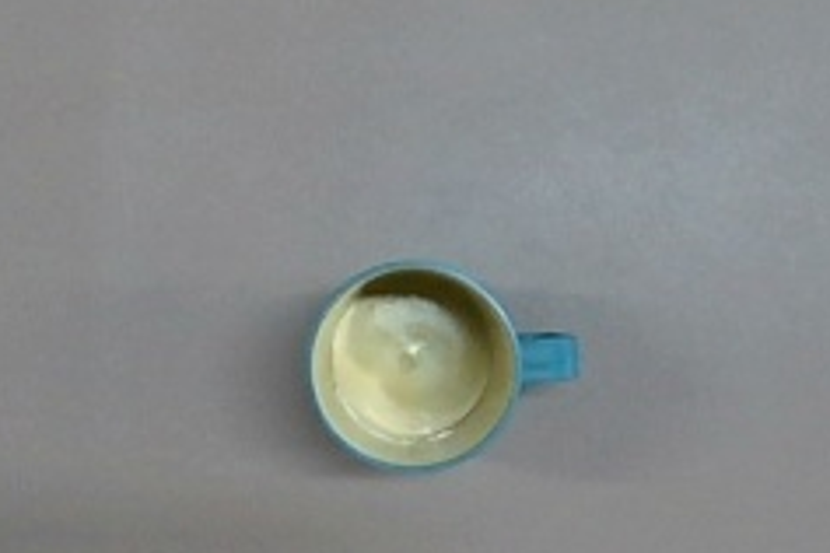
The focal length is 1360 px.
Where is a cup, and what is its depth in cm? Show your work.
Position in the image: (422, 365)
Opposite edges: (376, 464), (483, 287)
Span in pixels = √((483 - 376)² + (464 - 287)²) = 207 px
True span ≈ 8.9 cm
Depth = focal length · true span / span in pixels = 1360 · 8.9 / 207 = 58.5 cm
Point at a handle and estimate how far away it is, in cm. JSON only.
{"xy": [548, 351], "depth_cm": 59.6}
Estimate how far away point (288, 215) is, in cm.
61.5
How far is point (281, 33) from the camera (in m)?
0.613
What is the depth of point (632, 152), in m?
0.616
